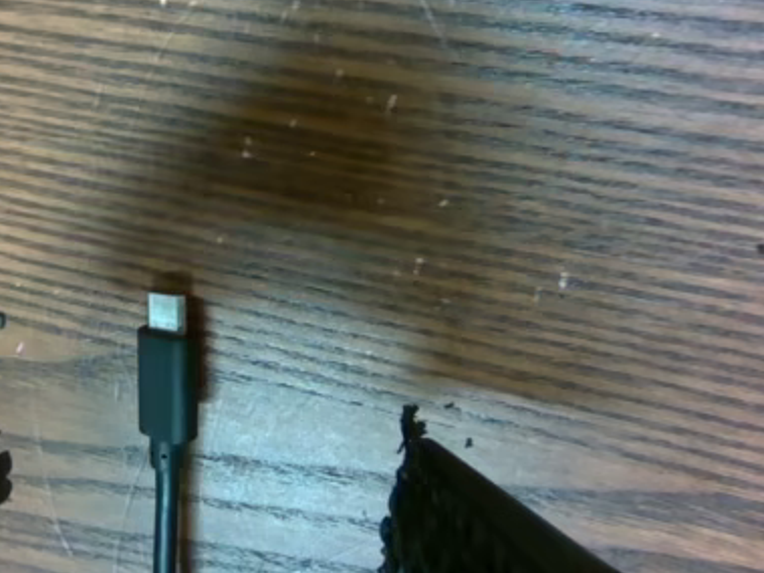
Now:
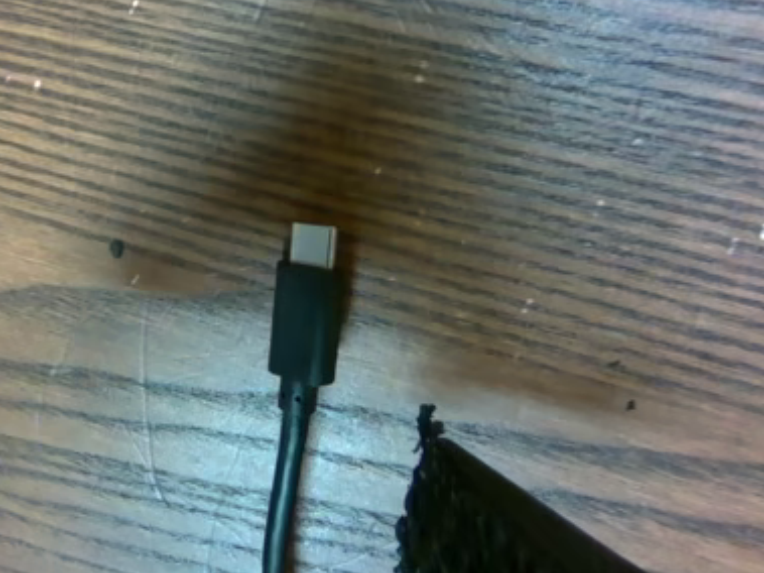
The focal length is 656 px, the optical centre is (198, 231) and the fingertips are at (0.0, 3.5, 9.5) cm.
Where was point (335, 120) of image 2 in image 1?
[177, 195]
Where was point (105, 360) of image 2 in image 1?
[3, 422]
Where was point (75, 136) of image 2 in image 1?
out of view
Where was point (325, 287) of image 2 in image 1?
[178, 351]
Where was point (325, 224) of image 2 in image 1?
[175, 293]
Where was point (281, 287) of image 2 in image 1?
[141, 352]
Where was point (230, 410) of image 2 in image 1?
[119, 463]
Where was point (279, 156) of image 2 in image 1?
[132, 230]
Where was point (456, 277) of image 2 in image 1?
[302, 333]
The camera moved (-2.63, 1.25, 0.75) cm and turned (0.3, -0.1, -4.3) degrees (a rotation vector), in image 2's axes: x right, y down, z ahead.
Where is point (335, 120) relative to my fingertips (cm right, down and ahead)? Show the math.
Same point in image 1: (177, 195)
Lens distortion: small
Without the rotation = (177, 195) rotated by (-0.3, 0.1, 4.3) degrees = (181, 197)
Disparity in x = 181 - 335 = -154 px
Pixels from centre = 181 - 198 = -17 px
Depth = (focal length * move right - pixels from centre * move ahead) / disparity = (656 * (-2.63) - (-17) * 0.75) / (-154) = (-1725.28 - (-12.75)) / (-154) = -1712.53 / (-154) = 11.1 cm
Right of the camera = (x - centre x) * depth / focal length = (335 - 198) * 11.1 / 656 = 2.3 cm
Down from the camera = (y - centre y) * depth / focal length = (120 - 231) * 11.1 / 656 = -1.9 cm
Offset = (right, down, depth) - fingertips = (2.3, -1.9, 11.1) - (0.0, 3.5, 9.5) = (2.3, -5.4, 1.6) cm
Between the fingers? no
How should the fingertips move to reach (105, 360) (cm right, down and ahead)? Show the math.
Same point in image 1: (3, 422)
Lens distortion: small
Without the rotation = (3, 422) rotated by (-0.3, 0.1, 4.3) degrees = (-10, 410)
Disparity in x = -10 - 105 = -115 px
Pixels from centre = -10 - 198 = -208 px
Depth = (focal length * move right - pixels from centre * move ahead) / disparity = (656 * (-2.63) - (-208) * 0.75) / (-115) = (-1725.28 - (-156)) / (-115) = -1569.28 / (-115) = 13.6 cm
Right of the camera = (x - centre x) * depth / focal length = (105 - 198) * 13.6 / 656 = -1.9 cm
Down from the camera = (y - centre y) * depth / focal length = (360 - 231) * 13.6 / 656 = 2.7 cm
Offset = (right, down, depth) - fingertips = (-1.9, 2.7, 13.6) - (0.0, 3.5, 9.5) = (-1.9, -0.8, 4.1) cm
Between the fingers? no
